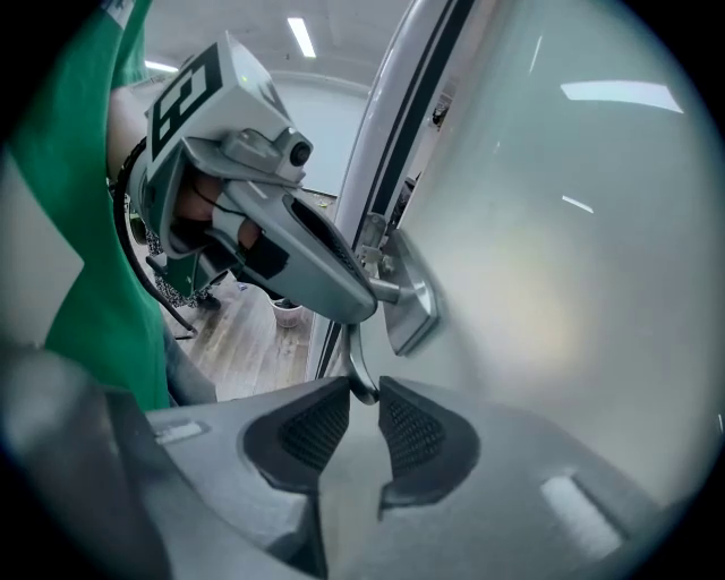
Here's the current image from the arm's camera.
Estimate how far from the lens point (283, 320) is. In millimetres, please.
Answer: 1075 mm
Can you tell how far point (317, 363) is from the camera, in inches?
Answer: 22.3 in
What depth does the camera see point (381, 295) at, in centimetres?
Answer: 14.1 cm
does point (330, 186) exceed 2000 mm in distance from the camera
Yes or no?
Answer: yes
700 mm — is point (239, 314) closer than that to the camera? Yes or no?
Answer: no
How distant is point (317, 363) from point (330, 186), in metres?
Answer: 3.811 m
